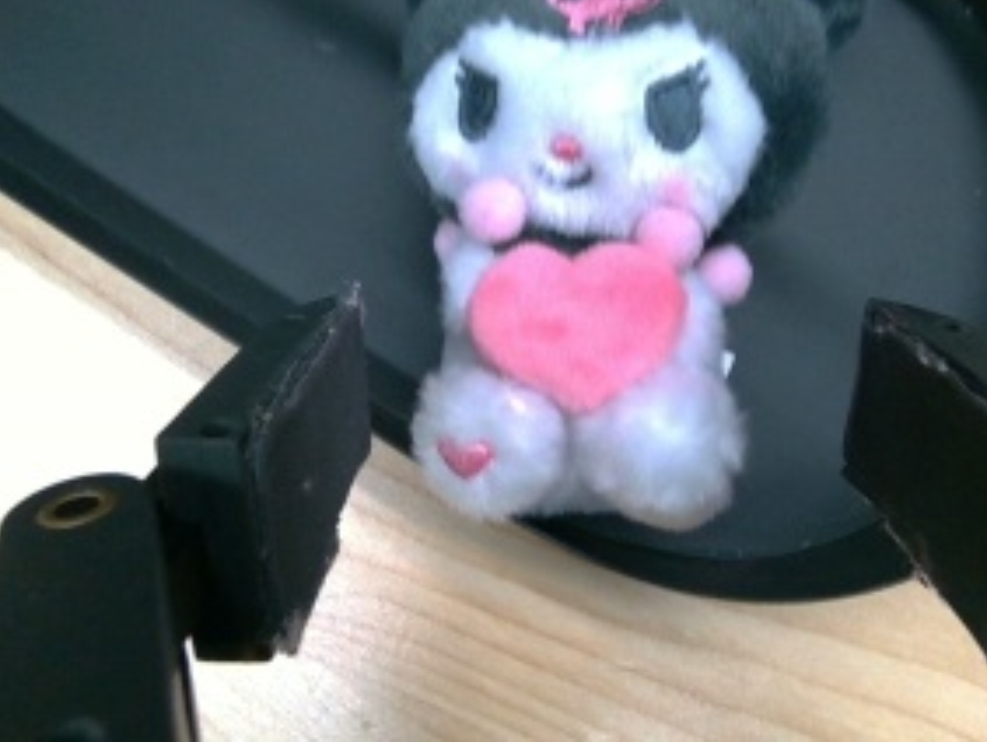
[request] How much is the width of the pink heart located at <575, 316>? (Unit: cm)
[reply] 2.8 cm
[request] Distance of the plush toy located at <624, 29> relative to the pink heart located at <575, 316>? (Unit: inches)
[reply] 1.7 in
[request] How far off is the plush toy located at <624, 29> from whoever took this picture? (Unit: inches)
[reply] 4.4 in
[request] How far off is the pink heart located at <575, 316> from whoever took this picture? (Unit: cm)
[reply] 10.8 cm
